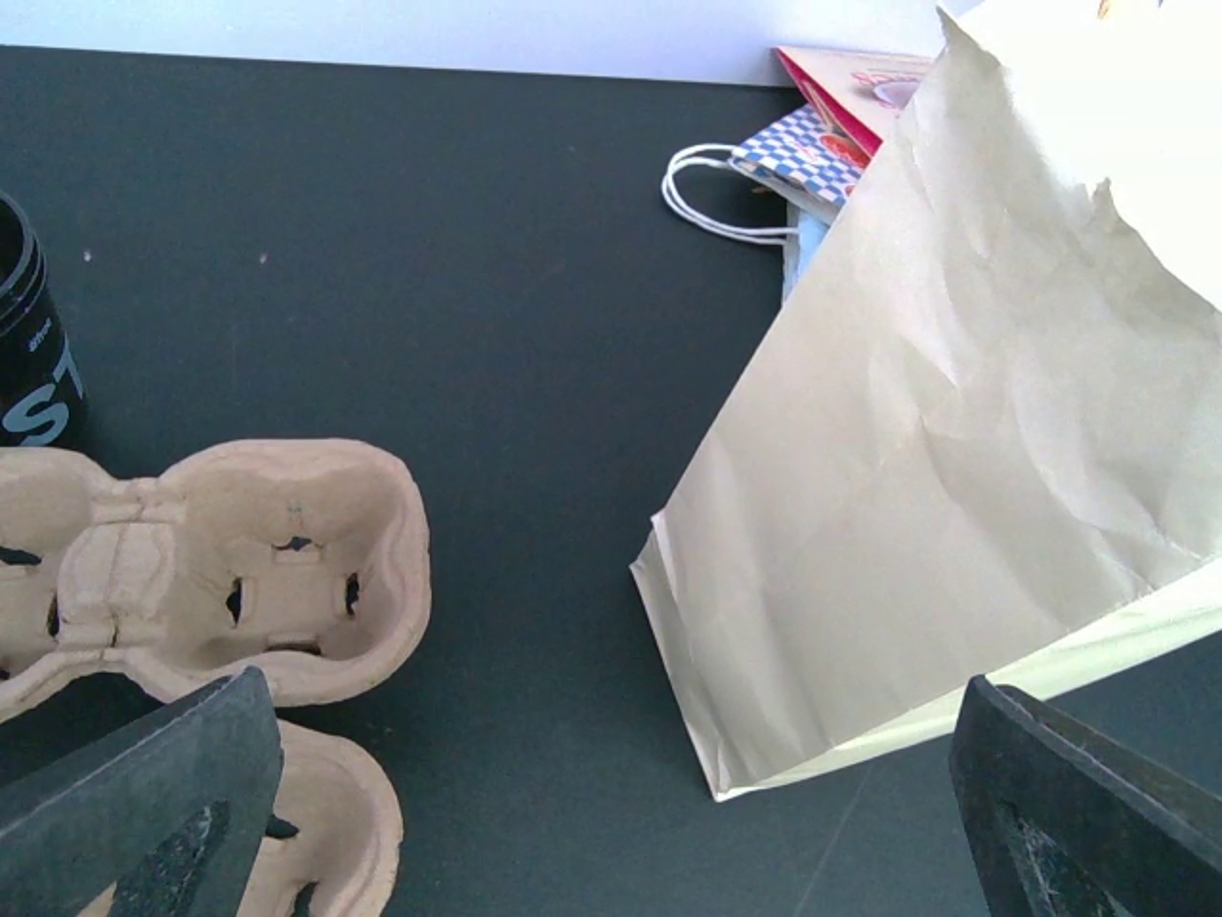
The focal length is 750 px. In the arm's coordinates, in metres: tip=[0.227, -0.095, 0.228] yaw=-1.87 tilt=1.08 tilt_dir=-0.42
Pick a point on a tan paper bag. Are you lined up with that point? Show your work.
Tan paper bag: at (951, 478)
Going straight down, the gripper lands at: (481, 894)
Offset right in the image ≈ 0.079 m
Offset up in the image ≈ 0.064 m
Image right, in the arm's axes = (cos(yaw), sin(yaw)) = (cos(-1.87), sin(-1.87)) = (-0.295, -0.956)
Image up, in the arm's axes = (-sin(yaw), cos(yaw)) = (0.956, -0.295)
Move = offset right × image right + offset up × image up = 0.079 × (-0.295, -0.956) + 0.064 × (0.956, -0.295) = (0.038, -0.094) m
New position = tip + move = (0.227, -0.095) + (0.038, -0.094) = (0.265, -0.189) m
Distance to move = √(0.038² + (-0.094)²) = 0.101 m
Lined up (within 0.02 m)? 0.101 ≥ 0.02, so no
